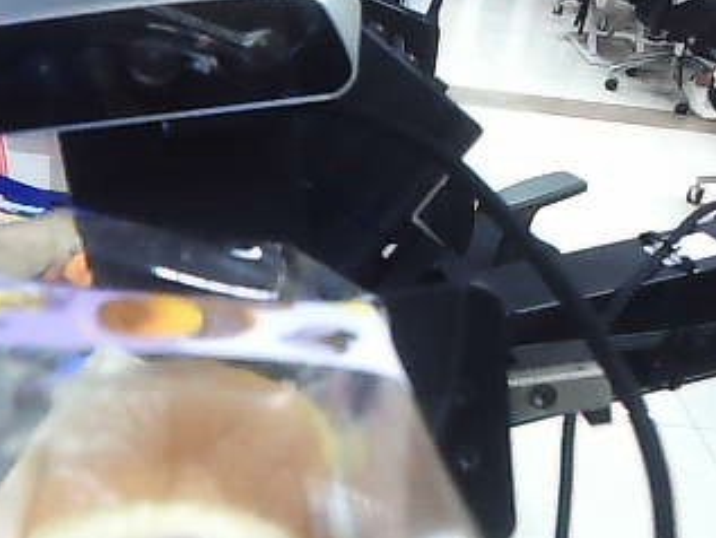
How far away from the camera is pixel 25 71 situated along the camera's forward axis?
0.181 m

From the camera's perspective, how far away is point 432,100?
0.889 ft

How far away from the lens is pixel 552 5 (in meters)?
5.651

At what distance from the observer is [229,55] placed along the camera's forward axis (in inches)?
7.33

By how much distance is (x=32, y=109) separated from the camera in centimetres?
18.6

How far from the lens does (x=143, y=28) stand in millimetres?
180

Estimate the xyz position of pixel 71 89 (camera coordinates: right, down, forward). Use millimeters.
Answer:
(-52, -32, 184)

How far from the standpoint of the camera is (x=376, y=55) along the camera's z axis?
0.838ft

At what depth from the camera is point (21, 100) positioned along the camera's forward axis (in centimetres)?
18.4

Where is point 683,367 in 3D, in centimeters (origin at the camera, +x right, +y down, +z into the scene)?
(11.7, 3.6, 37.6)

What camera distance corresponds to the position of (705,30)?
4419mm
